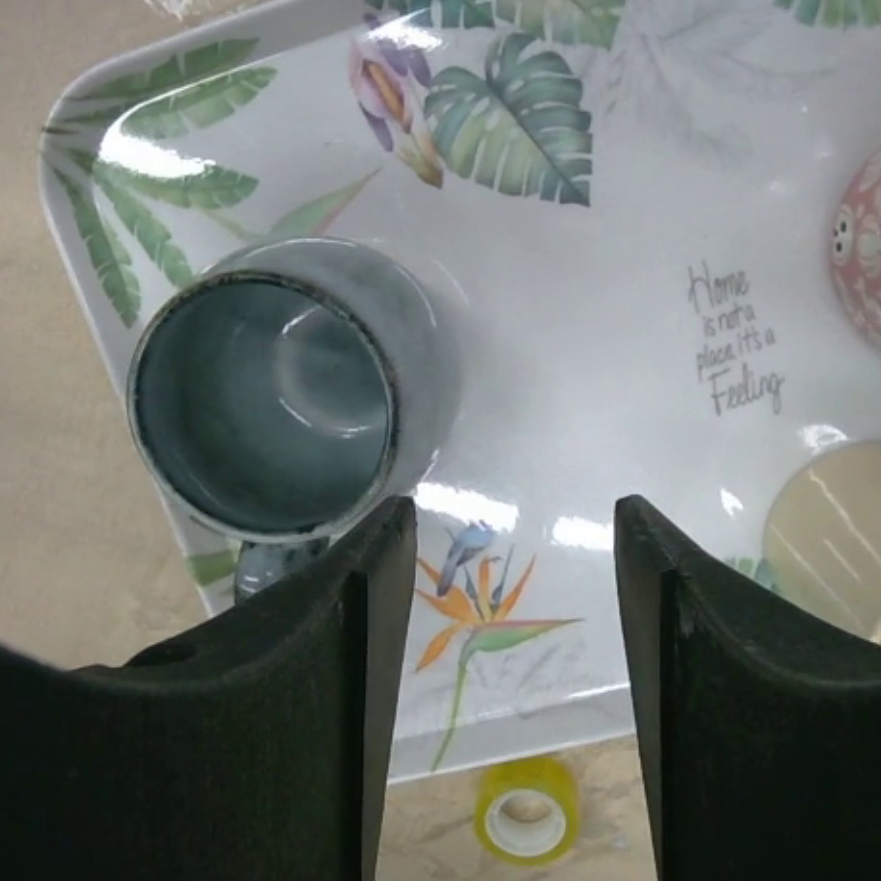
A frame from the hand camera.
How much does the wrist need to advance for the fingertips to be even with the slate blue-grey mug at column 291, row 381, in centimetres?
It's 12.0 centimetres.
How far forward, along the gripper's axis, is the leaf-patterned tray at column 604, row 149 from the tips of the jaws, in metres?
0.170 metres from the fingertips.
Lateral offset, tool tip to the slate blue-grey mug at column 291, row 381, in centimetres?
I'd say 8.9 centimetres left.
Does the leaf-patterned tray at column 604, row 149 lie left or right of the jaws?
Easy: right.
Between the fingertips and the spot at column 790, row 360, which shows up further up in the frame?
The spot at column 790, row 360 is further up in the frame.
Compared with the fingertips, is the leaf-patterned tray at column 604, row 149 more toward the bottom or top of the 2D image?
The leaf-patterned tray at column 604, row 149 is closer to the top edge than the fingertips.
